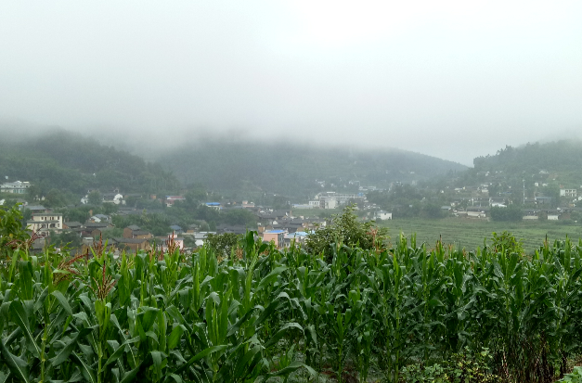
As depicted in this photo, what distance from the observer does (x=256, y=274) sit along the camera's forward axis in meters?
5.67

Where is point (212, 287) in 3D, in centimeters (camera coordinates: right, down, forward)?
(-64, 79, 368)

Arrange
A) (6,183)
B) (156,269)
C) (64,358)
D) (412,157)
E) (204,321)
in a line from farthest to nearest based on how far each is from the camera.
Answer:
(412,157)
(6,183)
(156,269)
(204,321)
(64,358)

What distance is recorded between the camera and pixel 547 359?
17.6 ft

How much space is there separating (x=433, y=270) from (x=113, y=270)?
372 centimetres

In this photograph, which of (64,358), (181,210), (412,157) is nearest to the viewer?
(64,358)

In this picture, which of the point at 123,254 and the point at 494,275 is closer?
the point at 123,254

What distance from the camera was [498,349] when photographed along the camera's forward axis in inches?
209

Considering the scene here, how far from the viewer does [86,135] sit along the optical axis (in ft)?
206

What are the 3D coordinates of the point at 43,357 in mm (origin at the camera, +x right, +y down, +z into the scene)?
(-1475, 994, 2692)

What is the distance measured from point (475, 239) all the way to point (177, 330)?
76.1ft

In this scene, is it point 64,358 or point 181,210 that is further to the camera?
point 181,210

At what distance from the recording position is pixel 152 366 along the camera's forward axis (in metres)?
2.75

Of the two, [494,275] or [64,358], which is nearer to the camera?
[64,358]

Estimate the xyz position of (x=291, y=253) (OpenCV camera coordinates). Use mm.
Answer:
(1, 910, 6563)

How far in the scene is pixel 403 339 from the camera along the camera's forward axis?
511cm

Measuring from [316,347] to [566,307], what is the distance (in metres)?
3.25

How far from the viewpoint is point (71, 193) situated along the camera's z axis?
35.9 m

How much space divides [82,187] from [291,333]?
39881mm

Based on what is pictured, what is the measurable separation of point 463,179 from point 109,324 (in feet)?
157

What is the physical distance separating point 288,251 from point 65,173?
4286 centimetres

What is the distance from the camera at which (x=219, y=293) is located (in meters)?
3.43

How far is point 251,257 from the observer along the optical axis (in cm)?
561
